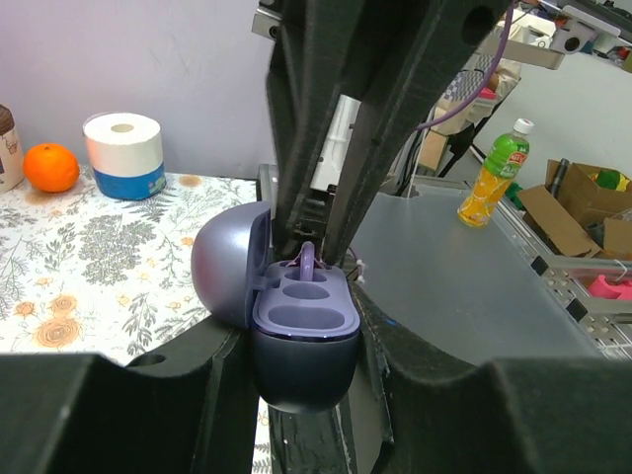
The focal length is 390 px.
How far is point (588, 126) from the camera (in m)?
2.197
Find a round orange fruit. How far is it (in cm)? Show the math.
Location: (51, 167)
Edges: (51, 143), (51, 192)
Size in pixels = 192 - 143 = 49 px
True size: about 7.5 cm
Distance from the camera = focal length * true size / size in pixels = 390 * 7.5 / 49 = 59.7 cm
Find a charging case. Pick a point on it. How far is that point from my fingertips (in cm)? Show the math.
Where the fingertips would meet: at (304, 287), depth: about 14.9 cm
Charging case: at (301, 323), depth: about 9.6 cm
Forward = object depth - fingertip depth = 9.6 - 14.9 = -5.3 cm
Right of the fingertips: about 0.0 cm
Down from the fingertips: about 0.3 cm
Straight-line distance = sqrt(forward^2 + right^2 + down^2) = sqrt((-5.3)^2 + 0.0^2 + 0.3^2) = 5.3 cm
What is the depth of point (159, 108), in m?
0.701
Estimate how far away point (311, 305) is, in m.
0.098
